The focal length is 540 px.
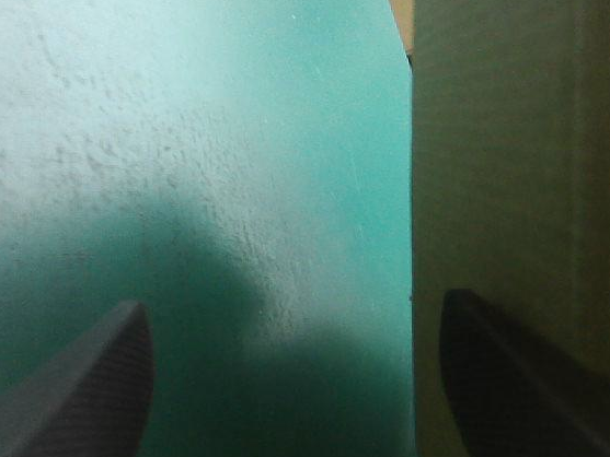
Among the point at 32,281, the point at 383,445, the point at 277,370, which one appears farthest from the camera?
the point at 383,445

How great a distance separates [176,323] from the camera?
12.98 inches

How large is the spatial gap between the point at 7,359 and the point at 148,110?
0.183 metres

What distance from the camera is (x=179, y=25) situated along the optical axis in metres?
0.417

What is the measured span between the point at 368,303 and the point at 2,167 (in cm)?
35.5

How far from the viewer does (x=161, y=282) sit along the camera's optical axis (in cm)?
32.9

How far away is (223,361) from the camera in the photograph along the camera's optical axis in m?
0.352

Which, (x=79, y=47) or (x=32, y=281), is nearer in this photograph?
(x=32, y=281)

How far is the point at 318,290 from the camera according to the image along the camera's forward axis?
466mm

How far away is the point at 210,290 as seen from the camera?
14.22 inches

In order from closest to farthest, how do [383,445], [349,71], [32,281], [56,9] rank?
[32,281] → [56,9] → [383,445] → [349,71]

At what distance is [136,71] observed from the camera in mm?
363

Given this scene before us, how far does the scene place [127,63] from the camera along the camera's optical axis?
35.9 cm

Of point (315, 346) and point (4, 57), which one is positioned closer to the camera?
point (4, 57)

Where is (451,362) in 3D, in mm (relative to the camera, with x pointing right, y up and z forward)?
(30, -28, 116)

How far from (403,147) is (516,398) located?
2.255 feet

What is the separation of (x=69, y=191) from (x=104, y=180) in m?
0.025

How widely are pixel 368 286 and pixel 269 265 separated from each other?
154 millimetres

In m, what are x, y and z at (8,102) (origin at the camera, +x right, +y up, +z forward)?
(-0.156, 0.067, 0.279)

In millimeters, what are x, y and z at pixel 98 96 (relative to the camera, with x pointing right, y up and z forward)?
(-128, 82, 329)

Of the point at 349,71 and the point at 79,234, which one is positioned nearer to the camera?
the point at 79,234

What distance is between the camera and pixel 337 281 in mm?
497

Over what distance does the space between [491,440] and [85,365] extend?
71 millimetres
